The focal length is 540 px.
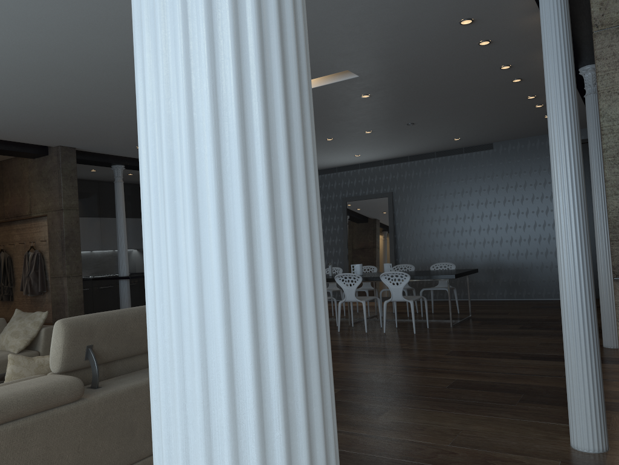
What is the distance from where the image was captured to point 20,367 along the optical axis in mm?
2560

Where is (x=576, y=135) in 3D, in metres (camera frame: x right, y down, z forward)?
(1.48, -0.54, 2.98)

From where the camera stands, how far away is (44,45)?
4367 millimetres

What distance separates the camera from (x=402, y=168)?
36.8ft

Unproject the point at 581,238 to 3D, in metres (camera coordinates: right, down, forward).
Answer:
(1.50, 0.03, 2.95)

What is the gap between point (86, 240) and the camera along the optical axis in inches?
448

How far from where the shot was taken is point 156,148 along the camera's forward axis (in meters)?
0.47

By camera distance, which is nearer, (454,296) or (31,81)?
(31,81)

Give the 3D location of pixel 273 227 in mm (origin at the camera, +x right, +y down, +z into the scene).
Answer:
(-30, -4, 454)

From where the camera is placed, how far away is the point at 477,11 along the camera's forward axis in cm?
426

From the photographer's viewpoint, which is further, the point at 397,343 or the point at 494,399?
the point at 397,343

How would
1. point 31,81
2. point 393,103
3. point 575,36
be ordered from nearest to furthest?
point 575,36 < point 31,81 < point 393,103

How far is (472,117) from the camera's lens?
314 inches

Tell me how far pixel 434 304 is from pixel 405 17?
22.2 ft

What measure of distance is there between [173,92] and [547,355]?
18.4ft

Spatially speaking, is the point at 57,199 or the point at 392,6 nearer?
the point at 392,6

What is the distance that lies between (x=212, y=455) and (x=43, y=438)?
2.18 m

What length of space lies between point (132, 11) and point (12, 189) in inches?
373

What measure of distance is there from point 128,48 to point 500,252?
7892mm

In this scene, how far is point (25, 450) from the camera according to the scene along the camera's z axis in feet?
7.10

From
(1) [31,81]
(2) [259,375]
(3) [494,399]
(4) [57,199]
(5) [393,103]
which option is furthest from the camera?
(4) [57,199]

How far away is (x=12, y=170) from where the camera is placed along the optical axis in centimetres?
874

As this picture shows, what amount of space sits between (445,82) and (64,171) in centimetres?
566
